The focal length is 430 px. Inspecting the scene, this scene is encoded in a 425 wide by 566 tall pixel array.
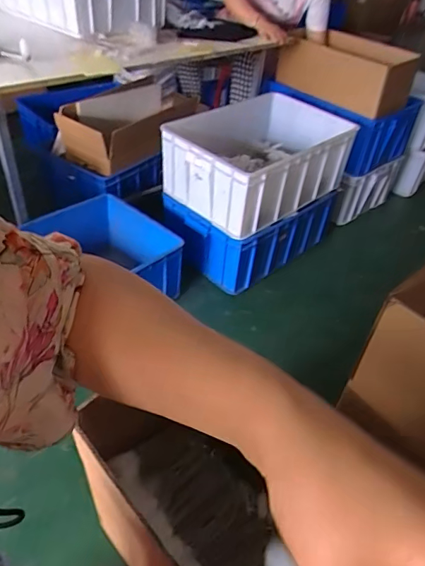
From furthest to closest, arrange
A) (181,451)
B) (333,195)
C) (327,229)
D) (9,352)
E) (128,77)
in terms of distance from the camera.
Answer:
(128,77) > (327,229) > (333,195) > (181,451) > (9,352)

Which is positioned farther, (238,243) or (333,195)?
(333,195)

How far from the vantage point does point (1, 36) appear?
5.635 ft

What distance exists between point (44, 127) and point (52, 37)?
0.54 m

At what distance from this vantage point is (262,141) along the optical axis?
1632mm

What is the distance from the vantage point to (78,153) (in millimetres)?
1678

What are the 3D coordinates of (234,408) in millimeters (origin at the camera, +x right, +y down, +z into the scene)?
(9, 54, 185)

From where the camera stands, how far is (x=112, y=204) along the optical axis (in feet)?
5.05

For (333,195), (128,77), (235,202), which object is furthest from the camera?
(128,77)

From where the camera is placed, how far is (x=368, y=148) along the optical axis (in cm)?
158.1

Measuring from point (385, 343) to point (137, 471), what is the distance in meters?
0.53

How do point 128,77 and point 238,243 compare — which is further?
point 128,77

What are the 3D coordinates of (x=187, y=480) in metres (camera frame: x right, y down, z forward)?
(-0.049, 0.382, 0.836)

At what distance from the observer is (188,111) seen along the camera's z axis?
5.023 feet

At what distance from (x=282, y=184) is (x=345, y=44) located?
1.664 ft

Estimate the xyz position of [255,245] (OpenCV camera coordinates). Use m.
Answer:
(0.142, -0.125, 1.434)

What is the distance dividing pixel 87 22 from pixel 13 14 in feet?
1.38

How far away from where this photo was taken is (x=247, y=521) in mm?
770

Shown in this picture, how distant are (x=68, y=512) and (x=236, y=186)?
0.98 m

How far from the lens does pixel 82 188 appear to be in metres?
1.70

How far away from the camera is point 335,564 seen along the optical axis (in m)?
0.14

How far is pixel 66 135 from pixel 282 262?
0.95 m

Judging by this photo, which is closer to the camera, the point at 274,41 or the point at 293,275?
the point at 274,41
